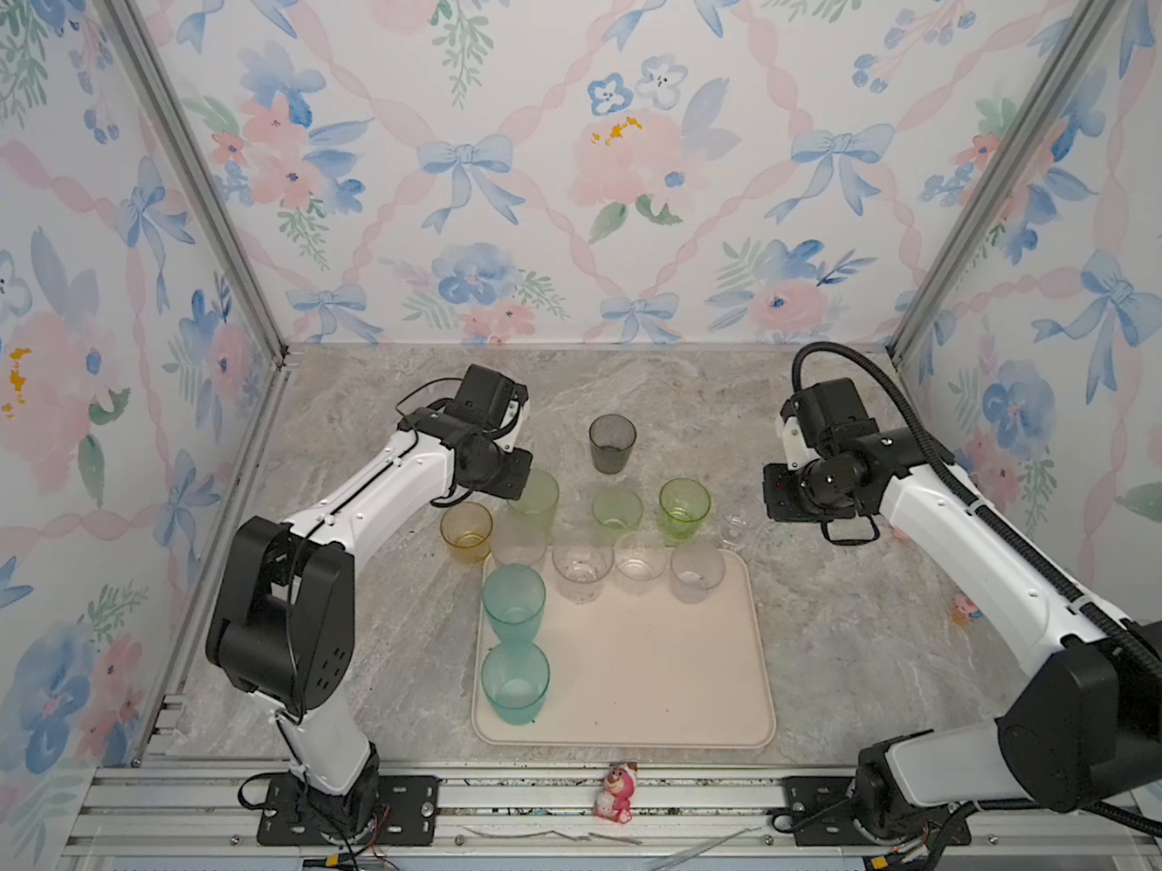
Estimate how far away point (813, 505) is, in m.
0.728
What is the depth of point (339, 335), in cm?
126.7
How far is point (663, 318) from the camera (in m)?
1.247
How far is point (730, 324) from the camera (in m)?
1.258
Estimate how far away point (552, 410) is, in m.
1.160
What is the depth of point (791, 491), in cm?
75.9
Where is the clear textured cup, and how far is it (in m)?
(640, 558), 0.950 m
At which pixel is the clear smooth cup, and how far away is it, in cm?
(581, 560), 95.5 cm
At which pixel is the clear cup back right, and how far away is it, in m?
(711, 464), 1.084 m
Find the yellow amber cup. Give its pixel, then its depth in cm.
(466, 527), 99.4 cm
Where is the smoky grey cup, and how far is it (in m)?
(611, 435), 1.108 m
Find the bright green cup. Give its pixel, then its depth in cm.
(684, 504), 101.8 cm
